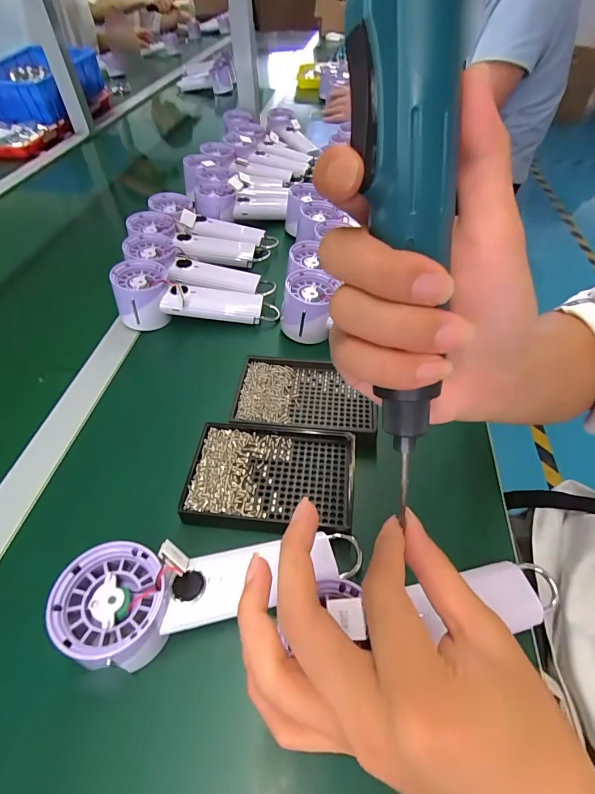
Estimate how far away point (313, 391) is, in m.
0.381
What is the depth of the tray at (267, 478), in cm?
32.9
